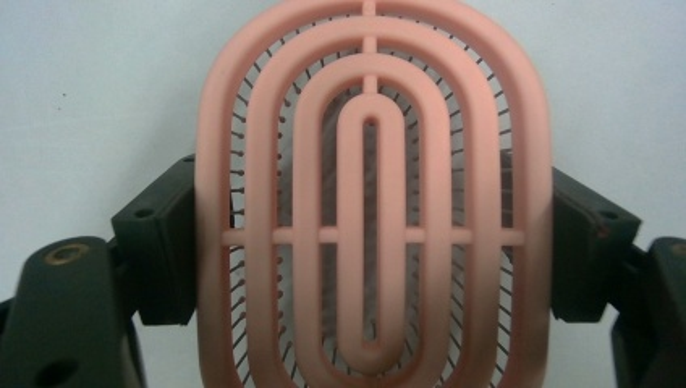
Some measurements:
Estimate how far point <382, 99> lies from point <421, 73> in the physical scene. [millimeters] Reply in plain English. A straight line from point <421, 73> to point <382, 99> would be 10 mm long.
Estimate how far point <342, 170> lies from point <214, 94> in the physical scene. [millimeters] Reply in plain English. A straight line from point <214, 94> to point <342, 170> would be 31 mm long.
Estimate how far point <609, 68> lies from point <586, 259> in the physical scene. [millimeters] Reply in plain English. A straight line from point <586, 259> to point <609, 68> would be 76 mm long.
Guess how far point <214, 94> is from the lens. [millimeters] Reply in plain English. Point <214, 94> is at a depth of 73 mm.
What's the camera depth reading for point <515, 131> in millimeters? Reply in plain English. Measured from the camera, point <515, 131> is 71 mm away.
